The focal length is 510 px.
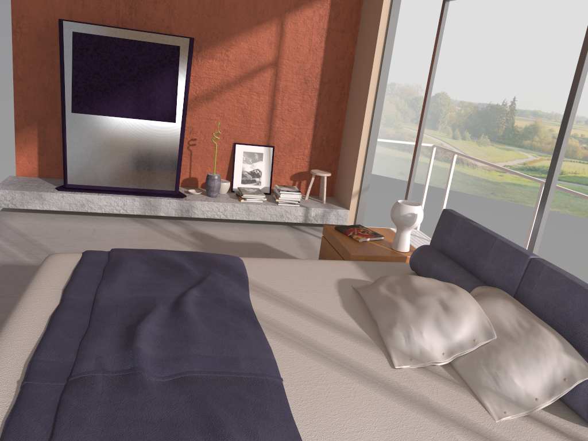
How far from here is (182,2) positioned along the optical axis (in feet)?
16.9

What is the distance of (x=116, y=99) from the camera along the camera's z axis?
4.88m

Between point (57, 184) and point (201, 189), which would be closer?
point (57, 184)

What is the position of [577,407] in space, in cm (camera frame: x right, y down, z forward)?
(104, 69, 187)

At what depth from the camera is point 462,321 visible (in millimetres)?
2178

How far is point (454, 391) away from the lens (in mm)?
1966

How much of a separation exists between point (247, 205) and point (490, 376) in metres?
3.69

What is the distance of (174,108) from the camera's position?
16.5 feet

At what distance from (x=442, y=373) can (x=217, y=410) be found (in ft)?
3.15

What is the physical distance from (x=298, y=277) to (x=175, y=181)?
2.75 meters

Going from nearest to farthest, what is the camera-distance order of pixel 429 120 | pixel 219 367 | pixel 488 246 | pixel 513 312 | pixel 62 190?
pixel 219 367 → pixel 513 312 → pixel 488 246 → pixel 62 190 → pixel 429 120

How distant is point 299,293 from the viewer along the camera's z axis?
2.66 m

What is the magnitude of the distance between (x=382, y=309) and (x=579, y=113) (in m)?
20.1

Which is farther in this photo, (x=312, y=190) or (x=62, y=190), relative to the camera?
(x=312, y=190)

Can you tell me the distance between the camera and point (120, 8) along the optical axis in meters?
5.04

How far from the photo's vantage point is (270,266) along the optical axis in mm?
2960

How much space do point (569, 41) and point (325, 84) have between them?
1704cm

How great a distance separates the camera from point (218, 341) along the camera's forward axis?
2.05 m

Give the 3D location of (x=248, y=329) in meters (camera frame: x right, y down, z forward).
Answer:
(-0.19, 0.47, 2.19)

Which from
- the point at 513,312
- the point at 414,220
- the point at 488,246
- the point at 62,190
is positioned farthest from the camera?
the point at 62,190

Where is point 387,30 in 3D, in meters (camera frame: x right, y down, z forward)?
(0.94, -1.92, 5.14)

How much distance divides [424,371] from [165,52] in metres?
4.00

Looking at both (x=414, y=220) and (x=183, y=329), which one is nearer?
(x=183, y=329)
